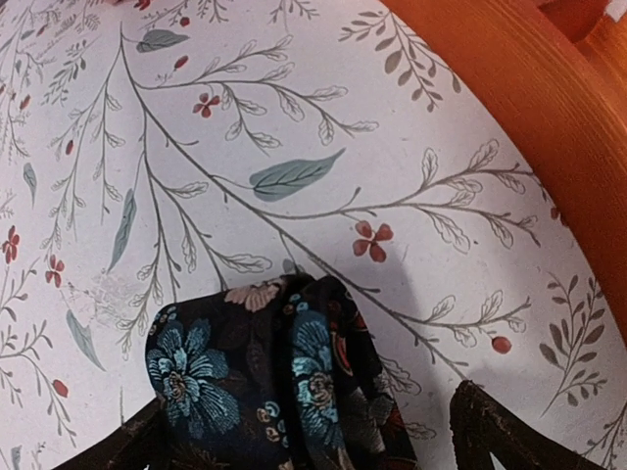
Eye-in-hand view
(1) Please report the left/right offset of the fabric at (x=268, y=379) from the gripper. Measure in centimeters.
Solution: 1.0 cm to the left.
(2) As the gripper's camera sees it, which way, up or down, to aim at the fabric at (x=268, y=379)?
Solution: Up.
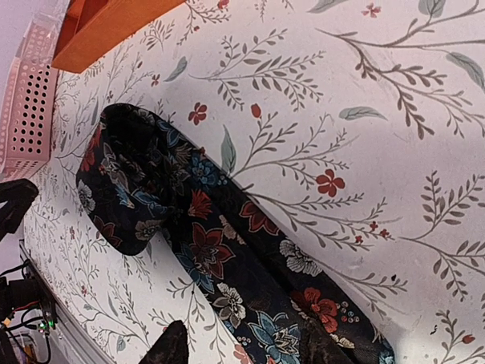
(3) Please report the left/right offset of the fabric at (x=144, y=180) from the gripper. Measure in centimeters.
Solution: 6.1 cm to the left.
(4) As the gripper's camera sees it, which way, up or down, to aim at the fabric at (x=144, y=180)?
Solution: Up.
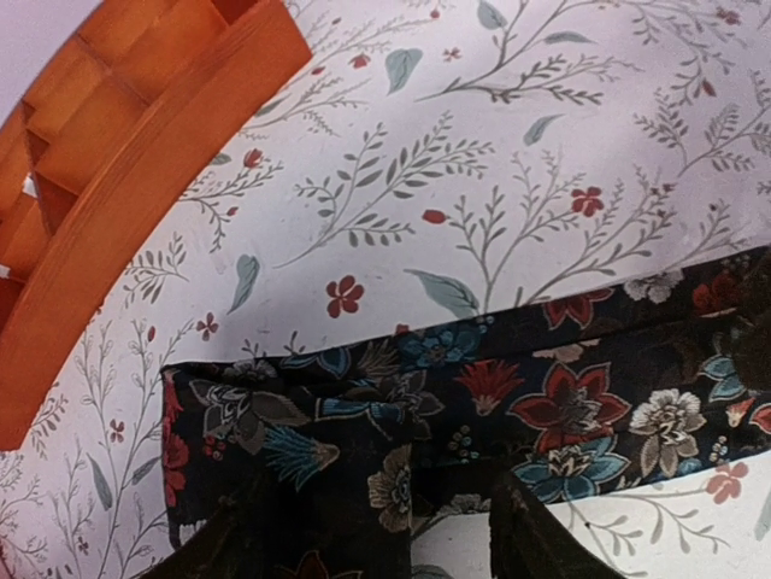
(5) Please report the left/right offset of the fabric at (x=604, y=391) from the gripper. Measure in centimeters.
Solution: 7.1 cm to the right.
